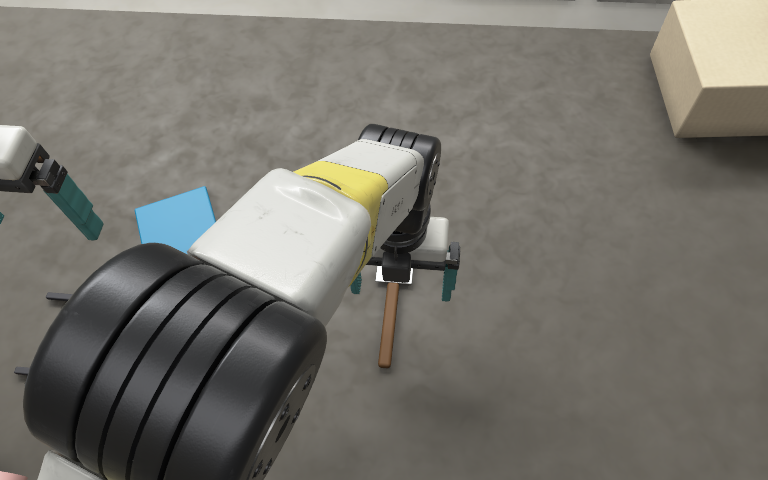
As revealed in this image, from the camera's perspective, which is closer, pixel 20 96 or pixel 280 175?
pixel 280 175

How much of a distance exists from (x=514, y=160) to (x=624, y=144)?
188 mm

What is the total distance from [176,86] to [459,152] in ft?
1.786

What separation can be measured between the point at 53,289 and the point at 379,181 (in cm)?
73.0

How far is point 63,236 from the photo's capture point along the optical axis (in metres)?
0.978

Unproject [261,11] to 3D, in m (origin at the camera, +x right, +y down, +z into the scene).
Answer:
(-0.490, -0.915, 2.432)

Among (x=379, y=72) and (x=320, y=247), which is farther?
(x=379, y=72)

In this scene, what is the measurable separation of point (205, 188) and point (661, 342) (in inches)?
28.96

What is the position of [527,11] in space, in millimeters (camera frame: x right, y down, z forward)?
(558, -889, 2362)

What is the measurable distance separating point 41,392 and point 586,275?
0.794 meters

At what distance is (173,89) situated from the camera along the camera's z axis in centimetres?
113.1

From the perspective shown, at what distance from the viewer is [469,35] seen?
3.832 feet

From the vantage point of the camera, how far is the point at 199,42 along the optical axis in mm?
1192

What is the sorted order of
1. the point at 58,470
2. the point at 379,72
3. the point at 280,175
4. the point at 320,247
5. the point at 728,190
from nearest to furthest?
1. the point at 58,470
2. the point at 320,247
3. the point at 280,175
4. the point at 728,190
5. the point at 379,72

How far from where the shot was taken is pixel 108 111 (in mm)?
1110

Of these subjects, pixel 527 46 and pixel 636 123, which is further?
pixel 527 46

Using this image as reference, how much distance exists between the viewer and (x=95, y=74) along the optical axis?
116.0cm

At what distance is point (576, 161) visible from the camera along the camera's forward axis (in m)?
1.007

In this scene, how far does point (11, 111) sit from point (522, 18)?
6.023 feet

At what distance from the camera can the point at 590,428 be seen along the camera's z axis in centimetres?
79.1

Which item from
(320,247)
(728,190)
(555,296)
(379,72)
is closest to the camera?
(320,247)

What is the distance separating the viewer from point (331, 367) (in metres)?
0.848

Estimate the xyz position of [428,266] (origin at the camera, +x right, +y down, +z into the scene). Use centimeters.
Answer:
(5.2, 3.1, 70.8)
